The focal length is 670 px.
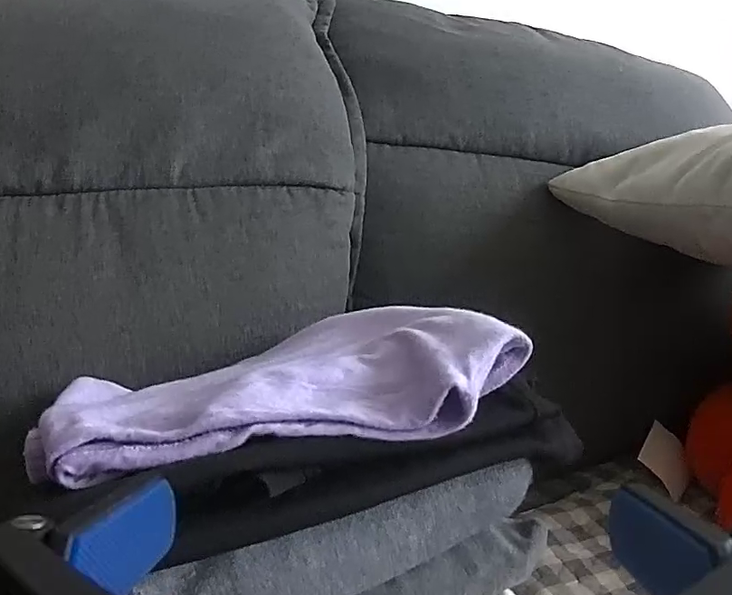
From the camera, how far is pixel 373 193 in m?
0.533

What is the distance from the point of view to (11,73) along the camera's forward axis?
0.412 meters

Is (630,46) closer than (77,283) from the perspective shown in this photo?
No

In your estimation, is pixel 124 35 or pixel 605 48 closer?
pixel 124 35

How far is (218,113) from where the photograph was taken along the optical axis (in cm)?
46.9

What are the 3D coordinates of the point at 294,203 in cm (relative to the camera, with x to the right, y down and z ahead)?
(-5.1, -6.7, 47.7)

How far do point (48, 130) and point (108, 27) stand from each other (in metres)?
0.102

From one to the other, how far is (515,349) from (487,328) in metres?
0.014

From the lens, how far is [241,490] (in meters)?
0.228

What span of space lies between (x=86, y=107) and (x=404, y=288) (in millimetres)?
277

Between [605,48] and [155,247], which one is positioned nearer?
[155,247]

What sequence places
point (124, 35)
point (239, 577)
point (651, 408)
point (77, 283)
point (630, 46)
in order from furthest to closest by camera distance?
1. point (630, 46)
2. point (651, 408)
3. point (124, 35)
4. point (77, 283)
5. point (239, 577)

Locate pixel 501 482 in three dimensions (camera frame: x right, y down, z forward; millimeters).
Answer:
(56, 76, 267)

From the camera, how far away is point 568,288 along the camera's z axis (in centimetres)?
55.7

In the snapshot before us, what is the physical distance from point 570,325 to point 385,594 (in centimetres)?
35.2

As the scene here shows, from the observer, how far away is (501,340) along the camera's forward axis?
248mm

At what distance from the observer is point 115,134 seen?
432mm

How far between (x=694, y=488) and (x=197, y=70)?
536 mm

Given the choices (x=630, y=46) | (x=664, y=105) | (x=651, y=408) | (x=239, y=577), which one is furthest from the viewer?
(x=630, y=46)

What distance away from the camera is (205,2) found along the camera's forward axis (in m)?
0.512

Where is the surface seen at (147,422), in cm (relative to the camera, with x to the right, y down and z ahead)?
(-8.1, 4.6, 23.9)

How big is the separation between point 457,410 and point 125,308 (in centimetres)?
25.0

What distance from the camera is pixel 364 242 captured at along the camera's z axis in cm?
52.7
